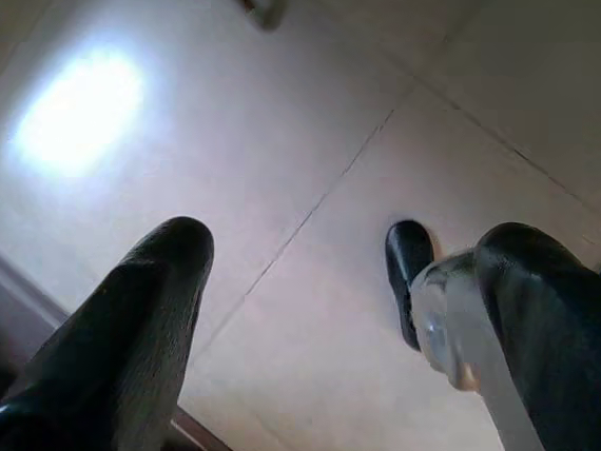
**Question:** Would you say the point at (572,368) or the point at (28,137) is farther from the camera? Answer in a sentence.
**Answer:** Of the point at (572,368) and the point at (28,137), the more distant from the viewpoint is the point at (28,137).

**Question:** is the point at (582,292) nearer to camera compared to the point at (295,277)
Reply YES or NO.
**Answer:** YES

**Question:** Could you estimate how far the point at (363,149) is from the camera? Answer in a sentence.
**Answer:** The scene depth at the point at (363,149) is 629 millimetres.

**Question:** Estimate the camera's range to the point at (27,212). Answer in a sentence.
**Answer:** The point at (27,212) is at a depth of 740 millimetres.

